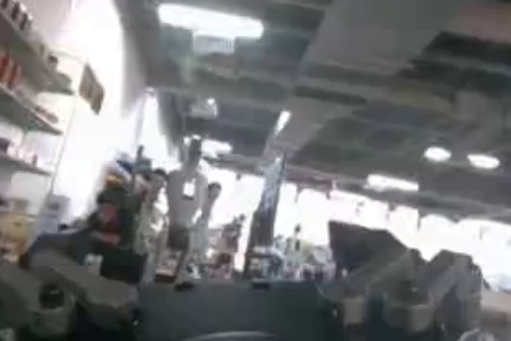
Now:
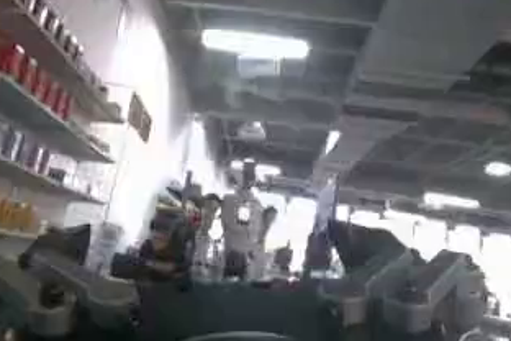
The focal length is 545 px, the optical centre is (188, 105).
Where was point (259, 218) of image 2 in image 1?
[204, 194]
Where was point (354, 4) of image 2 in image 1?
out of view
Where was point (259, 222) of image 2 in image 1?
[204, 197]
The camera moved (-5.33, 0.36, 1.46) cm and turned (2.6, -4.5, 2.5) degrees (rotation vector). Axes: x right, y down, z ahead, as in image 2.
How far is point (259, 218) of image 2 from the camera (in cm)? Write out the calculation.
Same point in image 1: (204, 194)
Lens distortion: small
With the camera's turn undone = (204, 194) rotated by (-2.6, 4.5, -2.5) degrees = (252, 218)
Disparity in x = 252 − 259 = -7 px, too small to triangulate
Estimated depth ≈ 357.0 cm
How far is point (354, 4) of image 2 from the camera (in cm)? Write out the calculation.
Same point in image 1: out of view, so can't triangulate
Estimated depth ≈ 491.4 cm
